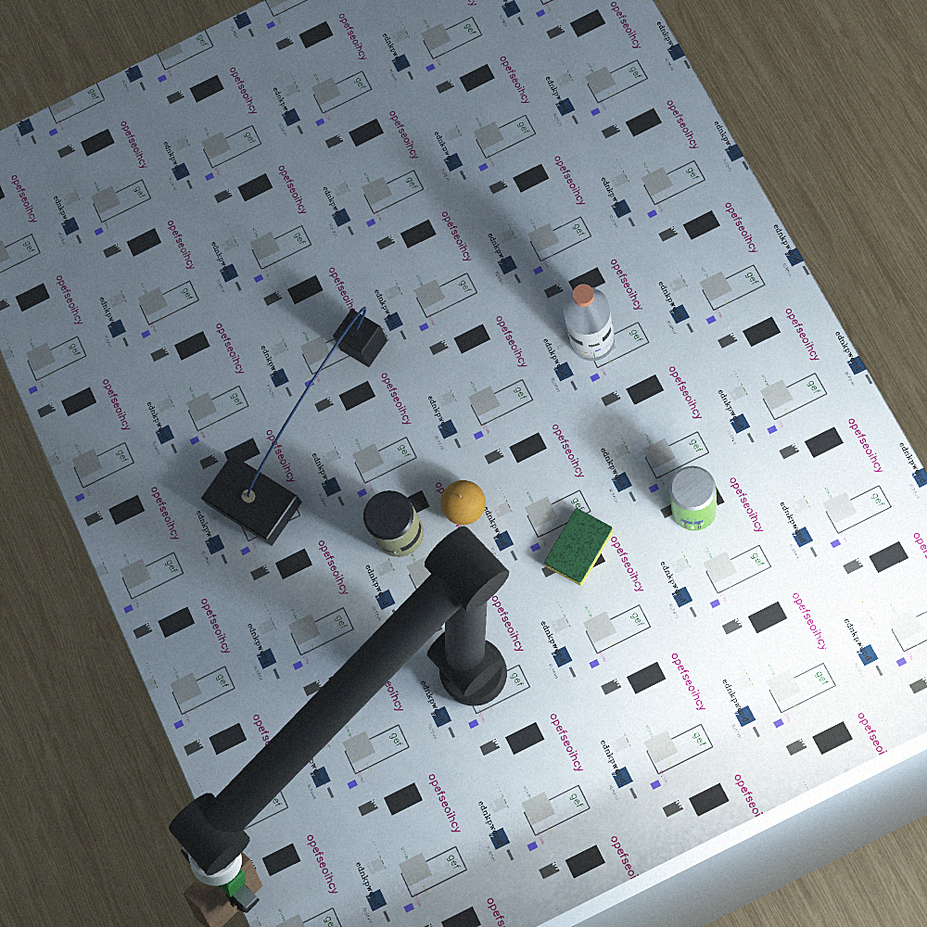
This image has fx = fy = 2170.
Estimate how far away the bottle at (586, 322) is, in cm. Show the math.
Real size ≈ 6.4 cm
Edges: (566, 326), (610, 318)
Size in pixels = √((610 - 566)² + (326 - 318)²) = 45 px
Depth = focal length × real size / size in pixels = 2170 × 6.4 / 45 = 308.6 cm
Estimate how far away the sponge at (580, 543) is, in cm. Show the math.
Real size ≈ 9.7 cm
Edges: (562, 575), (595, 518)
Size in pixels = √((595 - 562)² + (575 - 518)²) = 66 px
Depth = focal length × real size / size in pixels = 2170 × 9.7 / 66 = 318.9 cm
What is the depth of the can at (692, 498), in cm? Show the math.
Real size ≈ 6.4 cm
Edges: (670, 499), (716, 497)
Size in pixels = √((716 - 670)² + (499 - 497)²) = 46 px
Depth = focal length × real size / size in pixels = 2170 × 6.4 / 46 = 301.9 cm
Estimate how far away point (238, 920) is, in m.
3.89
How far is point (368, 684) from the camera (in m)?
2.73
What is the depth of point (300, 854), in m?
3.11
